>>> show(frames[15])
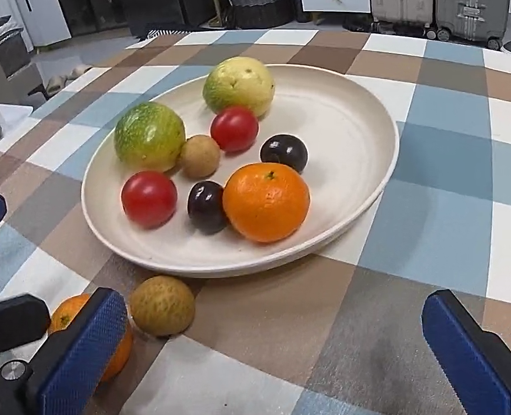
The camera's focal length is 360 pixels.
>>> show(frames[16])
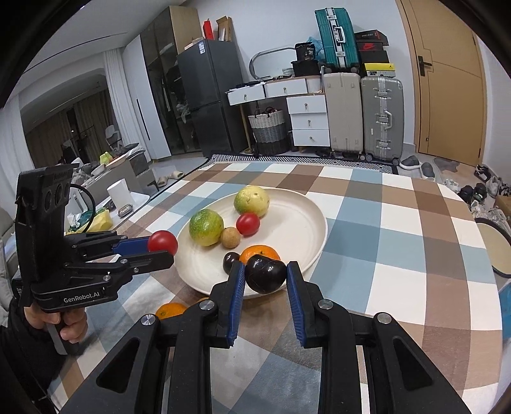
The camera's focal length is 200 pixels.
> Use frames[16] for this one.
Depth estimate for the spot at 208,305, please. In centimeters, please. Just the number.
7.7
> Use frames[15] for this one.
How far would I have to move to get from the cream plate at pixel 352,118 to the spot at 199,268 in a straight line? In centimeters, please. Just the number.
16.1
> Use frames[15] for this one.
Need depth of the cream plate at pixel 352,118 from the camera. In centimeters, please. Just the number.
24.8
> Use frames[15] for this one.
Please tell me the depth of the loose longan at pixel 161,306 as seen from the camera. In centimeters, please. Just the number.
15.0
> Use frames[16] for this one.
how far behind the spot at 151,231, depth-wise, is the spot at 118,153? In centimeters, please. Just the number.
115.4
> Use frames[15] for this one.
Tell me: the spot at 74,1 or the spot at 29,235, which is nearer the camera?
spot at 29,235
